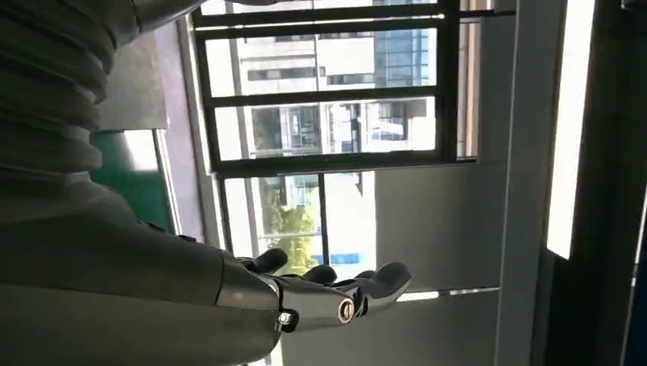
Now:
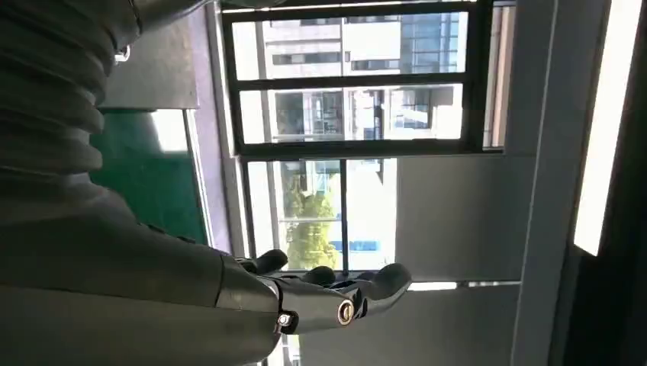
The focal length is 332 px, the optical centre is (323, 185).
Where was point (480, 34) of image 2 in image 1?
[449, 48]
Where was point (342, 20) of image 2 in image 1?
[316, 37]
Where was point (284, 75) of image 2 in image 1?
[260, 91]
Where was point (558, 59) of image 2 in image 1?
[522, 71]
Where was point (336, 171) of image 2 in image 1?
[315, 185]
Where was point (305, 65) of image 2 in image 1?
[281, 81]
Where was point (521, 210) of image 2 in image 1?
[497, 217]
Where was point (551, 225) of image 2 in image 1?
[525, 230]
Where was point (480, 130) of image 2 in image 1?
[453, 141]
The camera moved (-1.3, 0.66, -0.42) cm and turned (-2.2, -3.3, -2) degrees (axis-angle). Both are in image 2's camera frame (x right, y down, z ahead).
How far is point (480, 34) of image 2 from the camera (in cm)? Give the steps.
Same point in image 1: (449, 48)
Lens distortion: small
With the camera's turn undone = (449, 48) rotated by (2.2, 3.3, 2) degrees = (479, 34)
Disparity in x = 479 - 480 = -1 px, too small to triangulate
Depth ≈ 220.7 cm
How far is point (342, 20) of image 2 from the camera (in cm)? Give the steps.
Same point in image 1: (316, 37)
Lens distortion: small
With the camera's turn undone = (316, 37) rotated by (2.2, 3.3, 2) degrees = (341, 21)
Disparity in x = 341 - 342 = -1 px, too small to triangulate
Depth ≈ 222.6 cm
